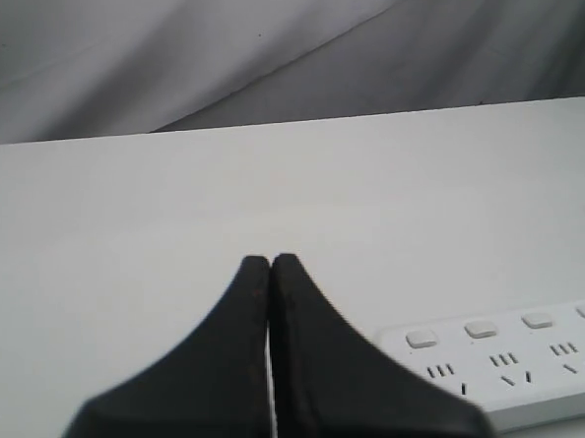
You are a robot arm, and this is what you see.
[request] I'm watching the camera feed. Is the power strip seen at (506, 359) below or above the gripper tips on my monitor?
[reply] Below
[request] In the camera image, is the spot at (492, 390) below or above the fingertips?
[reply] Below
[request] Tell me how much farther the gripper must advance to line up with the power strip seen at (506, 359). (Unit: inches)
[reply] 5 inches
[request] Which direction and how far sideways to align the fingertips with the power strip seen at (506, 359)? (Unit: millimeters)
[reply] Right by 140 millimeters
